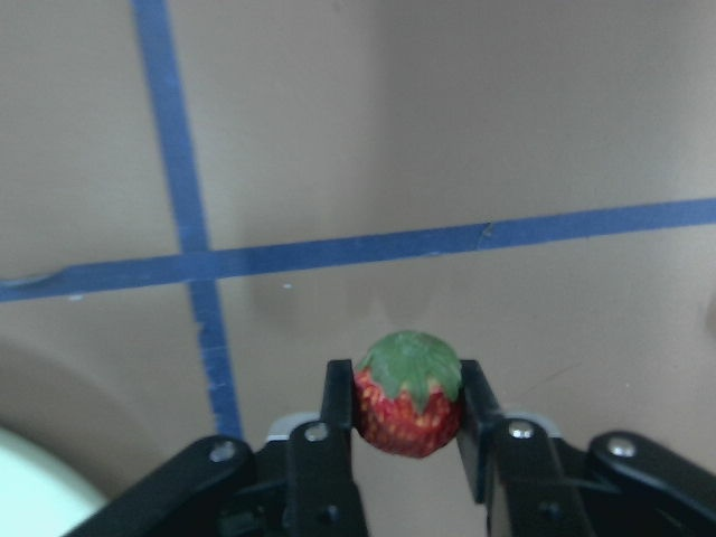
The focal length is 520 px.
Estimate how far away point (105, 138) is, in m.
0.143
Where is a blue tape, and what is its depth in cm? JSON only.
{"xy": [535, 229], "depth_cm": 17.5}
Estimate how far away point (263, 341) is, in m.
0.170
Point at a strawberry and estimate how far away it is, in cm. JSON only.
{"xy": [408, 379], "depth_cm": 13.5}
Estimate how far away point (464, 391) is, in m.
0.140
